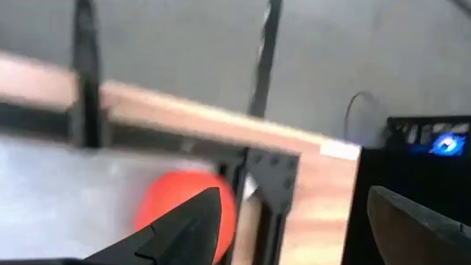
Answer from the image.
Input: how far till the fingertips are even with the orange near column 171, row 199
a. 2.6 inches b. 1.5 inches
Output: a
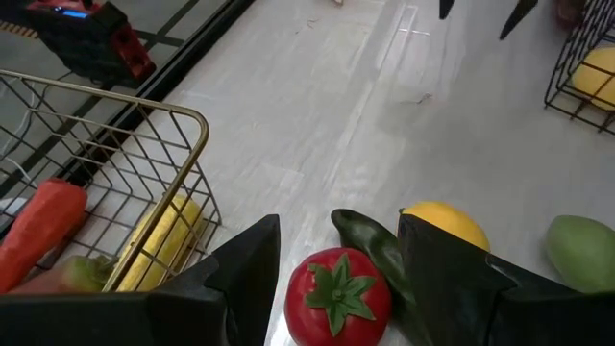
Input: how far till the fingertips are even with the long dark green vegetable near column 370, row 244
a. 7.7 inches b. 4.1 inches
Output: b
